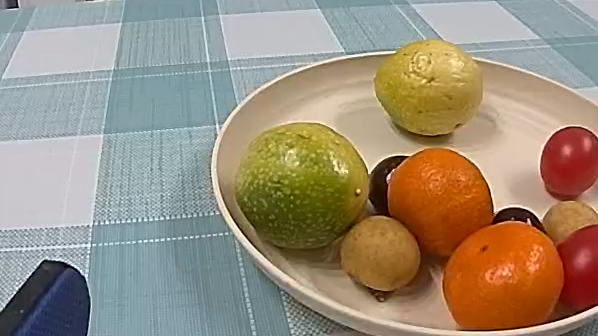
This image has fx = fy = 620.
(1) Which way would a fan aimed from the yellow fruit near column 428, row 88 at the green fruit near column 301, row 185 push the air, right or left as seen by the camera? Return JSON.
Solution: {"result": "left"}
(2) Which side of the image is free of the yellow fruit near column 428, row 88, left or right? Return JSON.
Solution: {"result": "left"}
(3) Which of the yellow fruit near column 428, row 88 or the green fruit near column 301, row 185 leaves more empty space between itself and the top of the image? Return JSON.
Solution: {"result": "the green fruit"}
